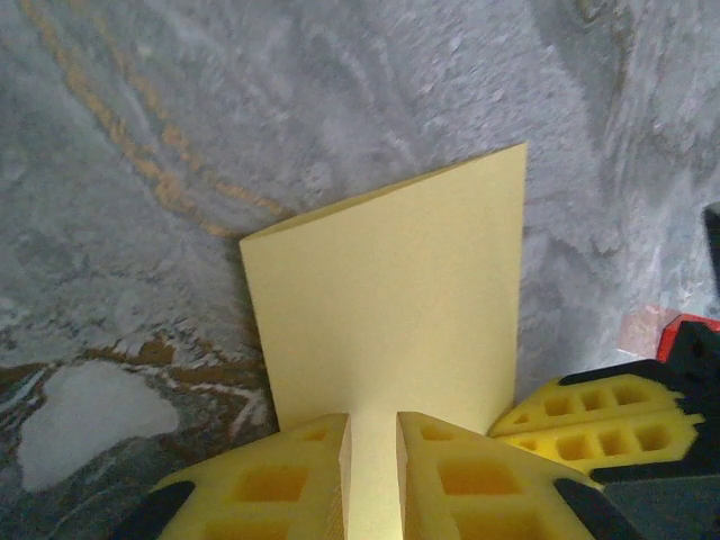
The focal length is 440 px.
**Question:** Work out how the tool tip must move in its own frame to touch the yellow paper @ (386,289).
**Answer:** Right by 0.3 cm, up by 2.4 cm and forward by 2.1 cm

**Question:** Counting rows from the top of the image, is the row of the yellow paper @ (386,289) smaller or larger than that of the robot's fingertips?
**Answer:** Smaller

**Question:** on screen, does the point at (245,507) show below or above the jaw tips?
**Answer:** Below

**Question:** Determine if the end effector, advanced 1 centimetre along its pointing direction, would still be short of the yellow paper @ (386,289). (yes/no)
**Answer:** Yes

